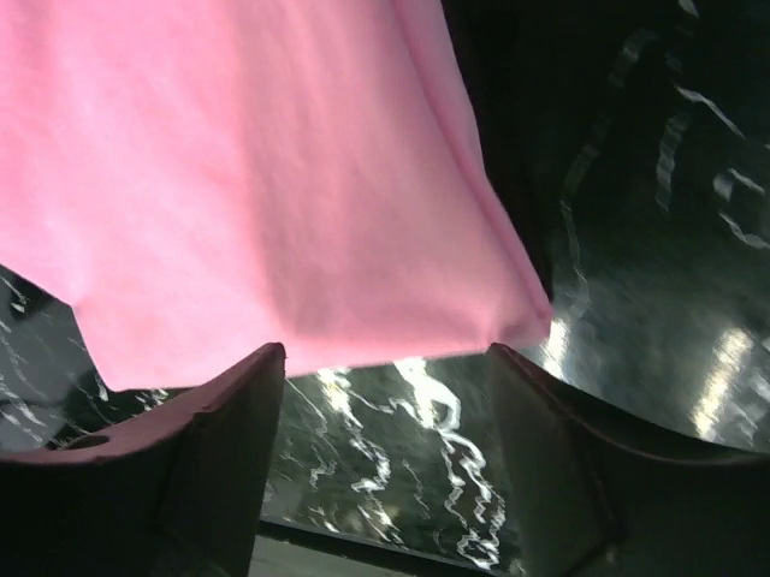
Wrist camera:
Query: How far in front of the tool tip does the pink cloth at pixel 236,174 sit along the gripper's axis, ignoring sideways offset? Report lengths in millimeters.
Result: 33 mm ahead.
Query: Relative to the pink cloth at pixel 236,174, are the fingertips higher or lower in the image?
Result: The fingertips are lower in the image.
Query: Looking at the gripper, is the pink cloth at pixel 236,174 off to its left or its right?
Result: Easy: left.
